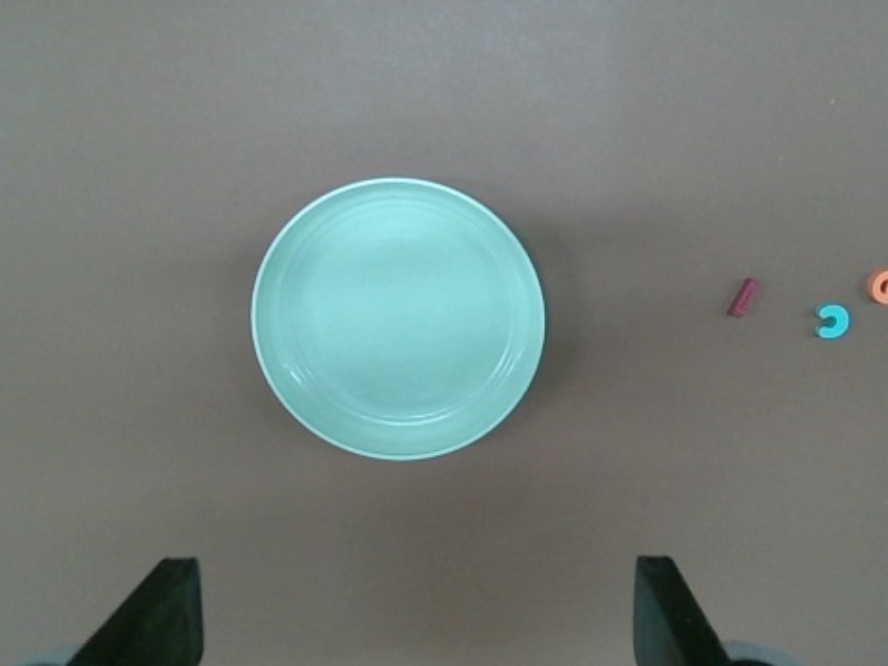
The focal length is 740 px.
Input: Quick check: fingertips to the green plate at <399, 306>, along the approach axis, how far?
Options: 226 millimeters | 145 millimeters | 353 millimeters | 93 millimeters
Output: 353 millimeters
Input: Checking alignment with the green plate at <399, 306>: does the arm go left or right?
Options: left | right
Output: left
